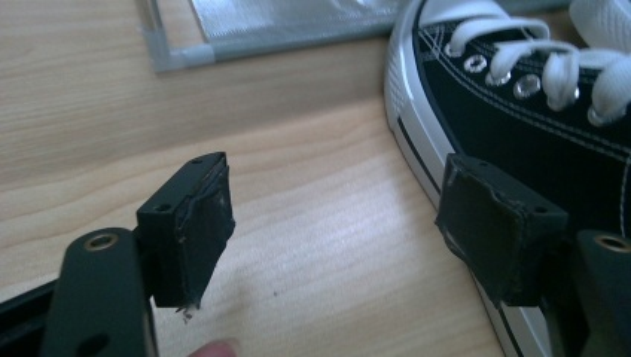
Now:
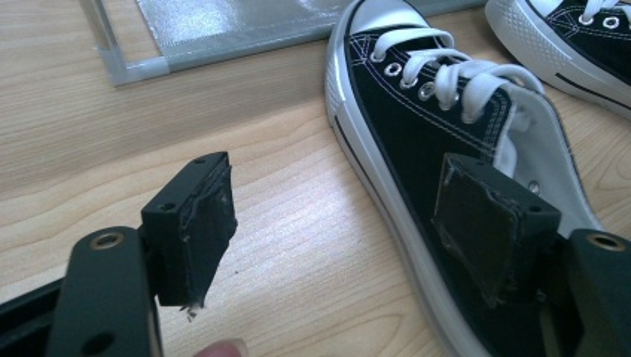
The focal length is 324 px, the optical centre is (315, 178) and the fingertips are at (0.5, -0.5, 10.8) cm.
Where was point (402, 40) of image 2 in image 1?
[486, 31]
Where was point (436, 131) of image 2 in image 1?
[543, 136]
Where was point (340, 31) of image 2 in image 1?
[406, 22]
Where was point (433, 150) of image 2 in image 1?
[537, 160]
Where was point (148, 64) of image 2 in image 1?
[193, 52]
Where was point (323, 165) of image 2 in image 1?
[381, 174]
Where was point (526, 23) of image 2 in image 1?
[625, 22]
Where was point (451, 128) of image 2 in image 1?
[569, 132]
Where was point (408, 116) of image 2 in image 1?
[499, 118]
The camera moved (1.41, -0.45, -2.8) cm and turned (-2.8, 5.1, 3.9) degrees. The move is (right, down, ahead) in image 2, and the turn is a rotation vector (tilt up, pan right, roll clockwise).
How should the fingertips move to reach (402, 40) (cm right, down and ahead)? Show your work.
In image 1: (486, 31)
Lens distortion: small
Without the rotation = (486, 31) rotated by (2.8, -5.1, -3.9) degrees = (444, 8)
Parallax in x = 444 - 402 = 42 px
Pixels from centre = 444 - 315 = 129 px
Depth = (focal length * move right - pixels from centre * move ahead) / parallax = (324 * 1.41 - 129 * (-2.8)) / 42 = (456.84 - (-361.2)) / 42 = 818.04 / 42 = 19.5 cm
Right of the camera = (x - centre x) * depth / focal length = (402 - 315) * 19.5 / 324 = 5.2 cm
Down from the camera = (y - centre y) * depth / focal length = (40 - 178) * 19.5 / 324 = -8.3 cm
From the fingertips = (right, down, depth) - fingertips = (5.2, -8.3, 19.5) - (0.5, -0.5, 10.8) = (4.7, -7.8, 8.7) cm
If I closed now, would that point be between the fingertips? no
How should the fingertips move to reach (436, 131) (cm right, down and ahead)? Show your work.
In image 1: (543, 136)
Lens distortion: small
Without the rotation = (543, 136) rotated by (2.8, -5.1, -3.9) degrees = (500, 109)
Parallax in x = 500 - 436 = 64 px
Pixels from centre = 500 - 315 = 185 px
Depth = (focal length * move right - pixels from centre * move ahead) / parallax = (324 * 1.41 - 185 * (-2.8)) / 64 = (456.84 - (-518)) / 64 = 974.84 / 64 = 15.2 cm
Right of the camera = (x - centre x) * depth / focal length = (436 - 315) * 15.2 / 324 = 5.7 cm
Down from the camera = (y - centre y) * depth / focal length = (131 - 178) * 15.2 / 324 = -2.2 cm
From the fingertips = (right, down, depth) - fingertips = (5.7, -2.2, 15.2) - (0.5, -0.5, 10.8) = (5.2, -1.7, 4.4) cm
If I closed now, would that point be between the fingertips? no
